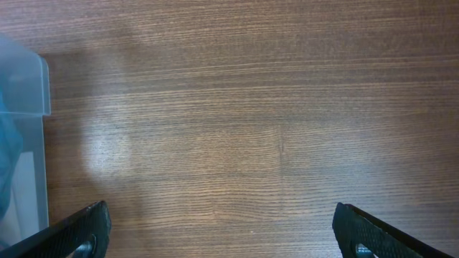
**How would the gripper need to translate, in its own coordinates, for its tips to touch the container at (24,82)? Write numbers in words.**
left: twenty centimetres, up: two centimetres and forward: fifteen centimetres

